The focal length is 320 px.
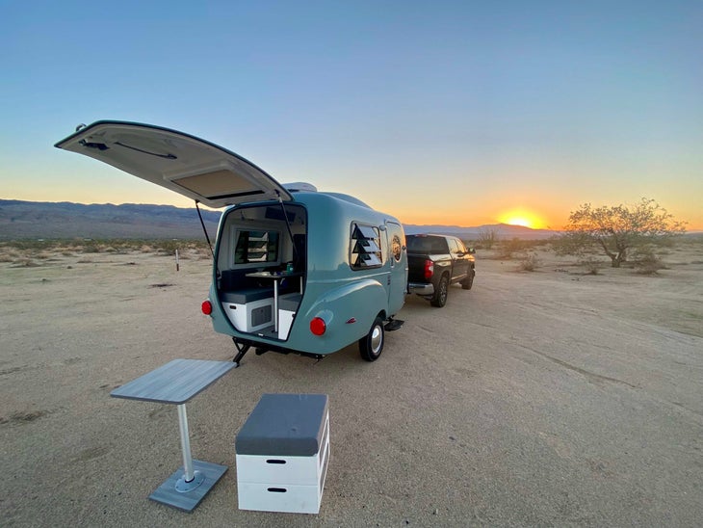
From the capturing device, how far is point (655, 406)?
3.73 m

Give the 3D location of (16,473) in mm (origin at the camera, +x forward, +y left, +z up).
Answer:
(2609, 2689, -1683)

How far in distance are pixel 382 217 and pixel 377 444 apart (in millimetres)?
3463

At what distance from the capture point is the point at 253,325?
178 inches

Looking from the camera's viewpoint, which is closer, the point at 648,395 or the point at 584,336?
the point at 648,395

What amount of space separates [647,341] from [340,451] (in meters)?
6.33

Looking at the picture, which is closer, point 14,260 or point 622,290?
point 622,290

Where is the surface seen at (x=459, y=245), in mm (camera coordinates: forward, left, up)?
(10242, -3417, 592)

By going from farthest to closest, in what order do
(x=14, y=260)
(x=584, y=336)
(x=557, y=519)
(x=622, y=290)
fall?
(x=14, y=260), (x=622, y=290), (x=584, y=336), (x=557, y=519)

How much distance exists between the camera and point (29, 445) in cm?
295

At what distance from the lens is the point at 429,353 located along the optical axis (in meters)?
5.33

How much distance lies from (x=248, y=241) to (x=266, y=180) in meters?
2.13

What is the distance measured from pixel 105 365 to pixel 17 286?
9.48 meters

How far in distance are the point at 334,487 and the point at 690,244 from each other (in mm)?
61978

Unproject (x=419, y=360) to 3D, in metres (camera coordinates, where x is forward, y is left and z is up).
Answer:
(5.02, -1.05, -1.50)

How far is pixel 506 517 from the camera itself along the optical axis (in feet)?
7.32

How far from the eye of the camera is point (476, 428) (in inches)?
129

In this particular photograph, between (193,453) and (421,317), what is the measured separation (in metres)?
5.61

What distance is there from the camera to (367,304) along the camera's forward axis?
14.6 ft

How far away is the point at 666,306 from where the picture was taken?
8.72 meters

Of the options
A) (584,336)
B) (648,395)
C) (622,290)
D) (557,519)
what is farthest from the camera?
(622,290)

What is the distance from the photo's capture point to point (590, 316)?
779 centimetres
